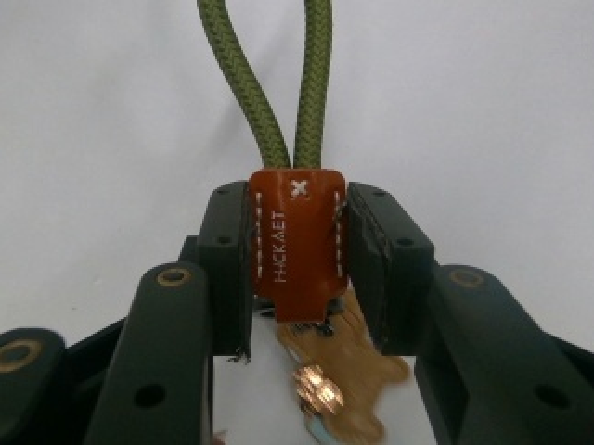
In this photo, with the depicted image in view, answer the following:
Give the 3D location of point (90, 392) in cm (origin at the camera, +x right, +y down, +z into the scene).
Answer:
(-3.3, 2.7, 6.2)

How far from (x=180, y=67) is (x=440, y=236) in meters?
0.118

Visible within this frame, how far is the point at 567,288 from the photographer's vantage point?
164 millimetres

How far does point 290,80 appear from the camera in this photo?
0.506 feet

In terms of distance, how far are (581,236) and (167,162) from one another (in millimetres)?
164

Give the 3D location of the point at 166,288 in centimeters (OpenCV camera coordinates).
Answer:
(-2.3, 1.2, 6.9)

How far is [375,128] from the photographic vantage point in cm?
15.7

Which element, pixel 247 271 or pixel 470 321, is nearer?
pixel 470 321

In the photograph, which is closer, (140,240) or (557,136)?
(140,240)

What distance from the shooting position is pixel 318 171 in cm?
9.5

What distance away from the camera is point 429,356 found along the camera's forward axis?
0.076m

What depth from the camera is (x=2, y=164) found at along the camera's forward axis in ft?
0.455

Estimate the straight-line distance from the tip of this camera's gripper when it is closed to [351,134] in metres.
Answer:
0.061

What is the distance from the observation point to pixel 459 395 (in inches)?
2.66

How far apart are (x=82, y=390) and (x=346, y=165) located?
0.117 metres

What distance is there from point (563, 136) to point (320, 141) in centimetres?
12.2

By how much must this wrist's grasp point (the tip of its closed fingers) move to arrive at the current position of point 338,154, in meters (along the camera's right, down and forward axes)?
(0.017, -0.021, 0.047)

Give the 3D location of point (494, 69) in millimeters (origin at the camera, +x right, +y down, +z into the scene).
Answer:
(79, -61, 165)

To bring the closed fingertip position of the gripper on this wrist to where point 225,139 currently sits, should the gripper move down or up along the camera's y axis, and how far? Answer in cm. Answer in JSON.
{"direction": "up", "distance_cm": 2.6}

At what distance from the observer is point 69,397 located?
59mm

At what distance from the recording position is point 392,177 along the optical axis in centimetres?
15.7

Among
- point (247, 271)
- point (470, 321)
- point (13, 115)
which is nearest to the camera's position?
point (470, 321)

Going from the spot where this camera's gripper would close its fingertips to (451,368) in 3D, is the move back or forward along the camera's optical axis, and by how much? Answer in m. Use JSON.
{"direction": "back", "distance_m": 0.038}

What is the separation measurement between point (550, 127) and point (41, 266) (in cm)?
20.2

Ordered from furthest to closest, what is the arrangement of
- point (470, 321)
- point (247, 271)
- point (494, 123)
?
point (494, 123), point (247, 271), point (470, 321)

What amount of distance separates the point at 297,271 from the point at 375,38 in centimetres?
11.0

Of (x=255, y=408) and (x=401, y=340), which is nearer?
(x=401, y=340)
